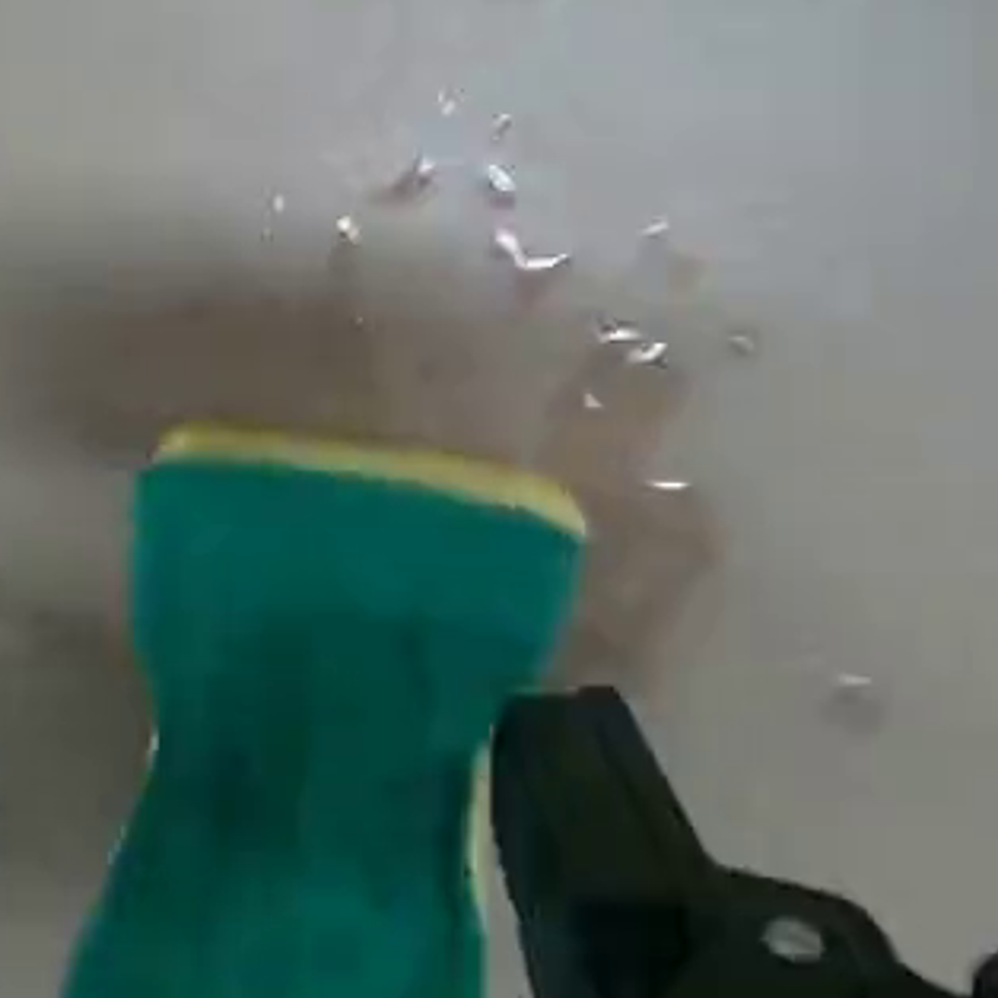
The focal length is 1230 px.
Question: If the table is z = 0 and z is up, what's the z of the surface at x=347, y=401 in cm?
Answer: about 0.0 centimetres

